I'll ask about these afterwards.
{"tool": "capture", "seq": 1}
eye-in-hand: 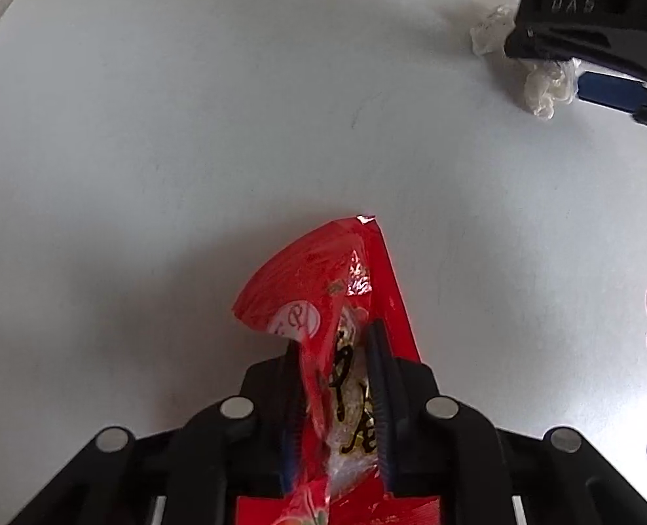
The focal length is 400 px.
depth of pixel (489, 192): 16.1 cm
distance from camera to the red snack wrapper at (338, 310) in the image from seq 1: 11.4 cm
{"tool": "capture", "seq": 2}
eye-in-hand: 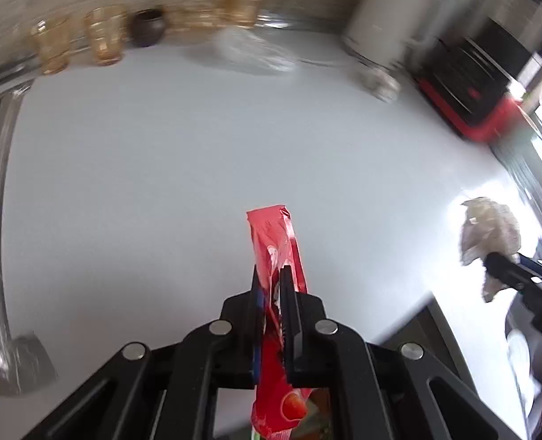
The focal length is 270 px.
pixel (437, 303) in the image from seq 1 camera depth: 14.2 cm
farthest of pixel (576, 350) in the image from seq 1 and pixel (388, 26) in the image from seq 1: Pixel (388, 26) in the image from seq 1
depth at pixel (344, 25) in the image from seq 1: 17.9 cm
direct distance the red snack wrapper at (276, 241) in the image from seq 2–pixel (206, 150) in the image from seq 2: 19.4 cm
